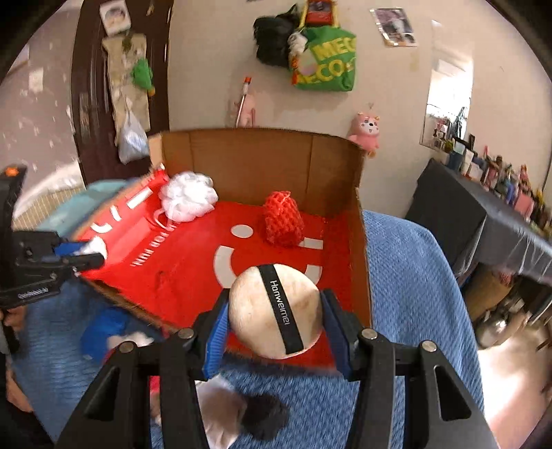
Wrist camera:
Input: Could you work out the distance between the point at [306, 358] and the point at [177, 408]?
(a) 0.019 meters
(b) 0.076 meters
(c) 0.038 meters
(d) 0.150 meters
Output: d
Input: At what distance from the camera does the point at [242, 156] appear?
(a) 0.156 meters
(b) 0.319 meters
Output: b
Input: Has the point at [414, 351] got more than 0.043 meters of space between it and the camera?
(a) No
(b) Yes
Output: b
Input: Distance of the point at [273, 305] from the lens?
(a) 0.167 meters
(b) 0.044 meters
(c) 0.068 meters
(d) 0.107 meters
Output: d
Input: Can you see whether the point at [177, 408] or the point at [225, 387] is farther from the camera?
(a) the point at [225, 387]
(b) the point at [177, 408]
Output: a
